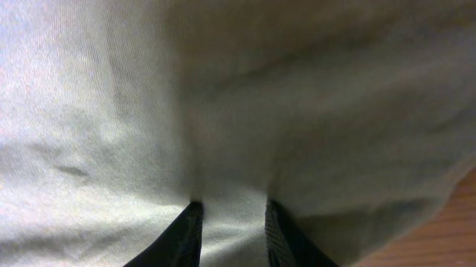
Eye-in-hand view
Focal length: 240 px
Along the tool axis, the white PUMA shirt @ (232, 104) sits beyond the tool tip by 0.8 inches.
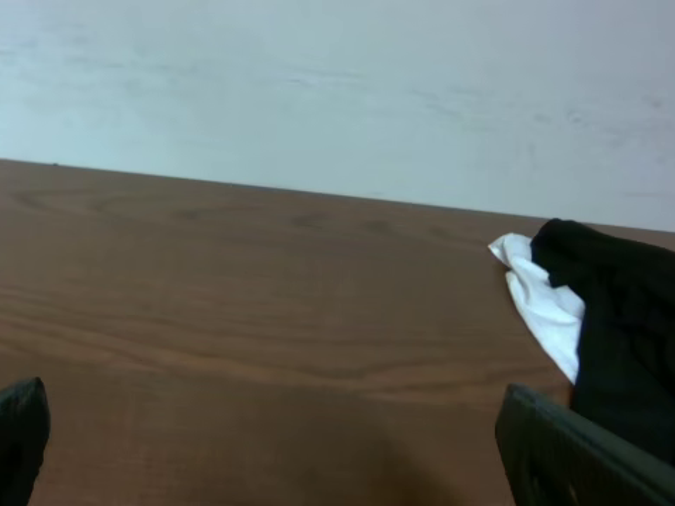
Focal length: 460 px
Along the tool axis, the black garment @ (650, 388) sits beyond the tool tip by 7.3 inches.
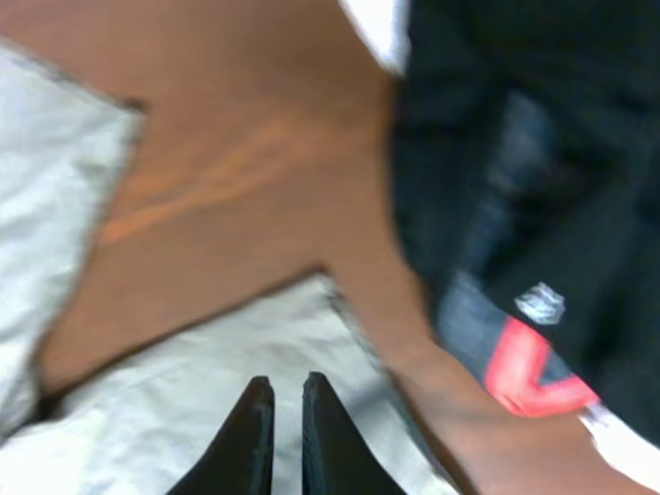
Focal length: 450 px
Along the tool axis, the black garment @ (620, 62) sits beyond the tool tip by 8.2 inches.
